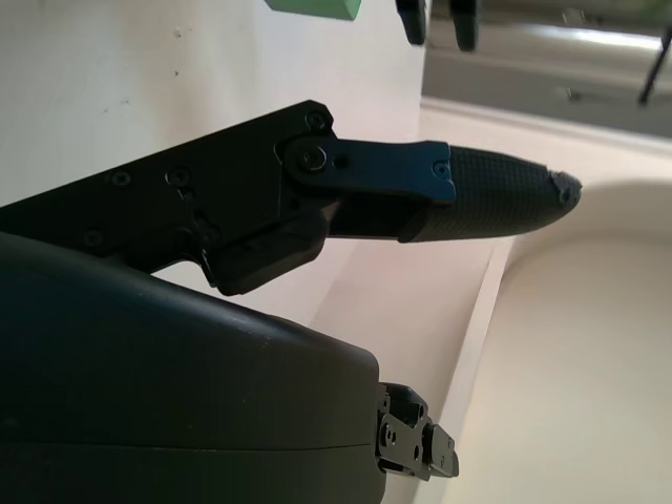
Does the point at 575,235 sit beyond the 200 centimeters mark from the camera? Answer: no
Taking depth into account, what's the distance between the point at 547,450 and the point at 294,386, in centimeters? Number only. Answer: 55.8
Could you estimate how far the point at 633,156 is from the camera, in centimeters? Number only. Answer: 93.6
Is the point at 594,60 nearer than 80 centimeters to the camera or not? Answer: no
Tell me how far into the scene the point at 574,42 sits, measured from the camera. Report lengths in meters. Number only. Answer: 1.655
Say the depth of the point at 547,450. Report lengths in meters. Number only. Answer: 0.512
